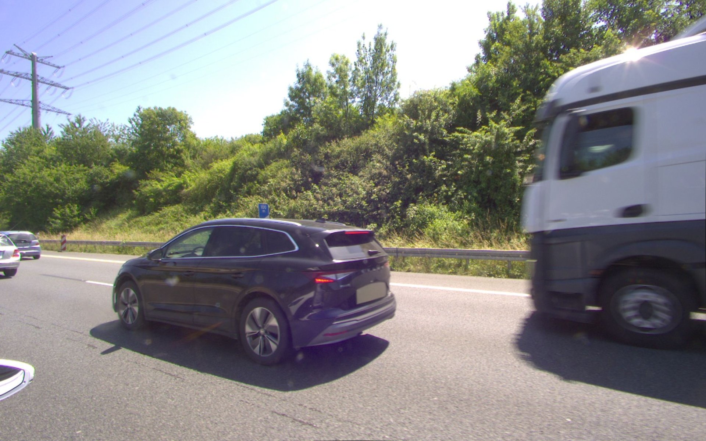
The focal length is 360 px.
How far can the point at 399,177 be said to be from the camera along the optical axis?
1807cm

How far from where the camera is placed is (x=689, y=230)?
423 centimetres

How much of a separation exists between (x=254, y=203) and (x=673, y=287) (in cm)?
1999

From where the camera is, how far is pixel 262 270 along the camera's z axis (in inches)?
156

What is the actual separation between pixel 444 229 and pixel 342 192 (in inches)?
270

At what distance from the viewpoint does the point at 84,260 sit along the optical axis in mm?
17733

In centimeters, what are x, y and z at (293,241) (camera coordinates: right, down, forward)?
(-70, 16, 424)

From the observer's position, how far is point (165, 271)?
489 cm

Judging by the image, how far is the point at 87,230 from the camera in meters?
32.3

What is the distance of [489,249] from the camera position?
39.5ft

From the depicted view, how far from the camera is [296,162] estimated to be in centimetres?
2400

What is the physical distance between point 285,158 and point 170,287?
2222cm

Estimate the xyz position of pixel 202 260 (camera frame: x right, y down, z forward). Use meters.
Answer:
(-1.91, 0.40, 4.57)

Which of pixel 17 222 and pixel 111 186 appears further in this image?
pixel 17 222

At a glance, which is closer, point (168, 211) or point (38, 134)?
point (168, 211)

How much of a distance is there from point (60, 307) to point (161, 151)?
114ft

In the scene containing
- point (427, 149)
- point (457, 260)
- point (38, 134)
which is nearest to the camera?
point (457, 260)

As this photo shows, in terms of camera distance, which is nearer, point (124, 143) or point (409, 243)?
point (409, 243)

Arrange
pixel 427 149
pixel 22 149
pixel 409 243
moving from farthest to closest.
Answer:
pixel 22 149, pixel 427 149, pixel 409 243

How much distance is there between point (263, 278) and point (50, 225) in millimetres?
43244

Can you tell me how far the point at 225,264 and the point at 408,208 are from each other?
1371cm

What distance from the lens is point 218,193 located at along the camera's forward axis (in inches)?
1090

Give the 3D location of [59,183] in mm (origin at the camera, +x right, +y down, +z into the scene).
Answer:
(-30368, -4314, 37341)
